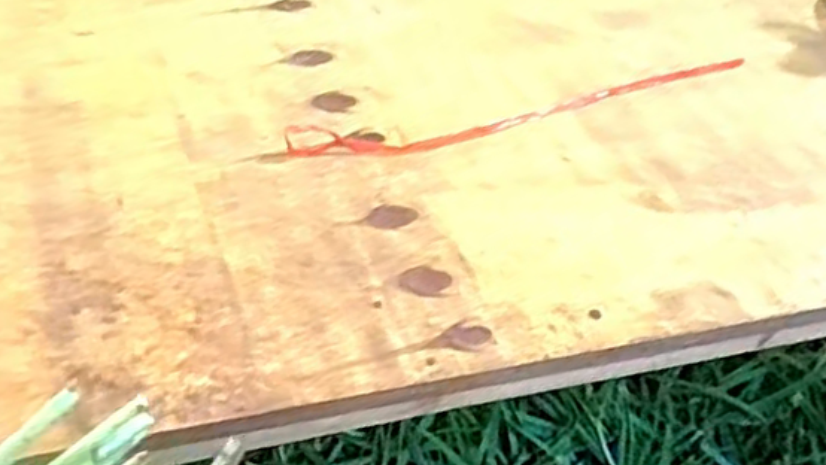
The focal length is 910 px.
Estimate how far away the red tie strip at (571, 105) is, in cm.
56.3
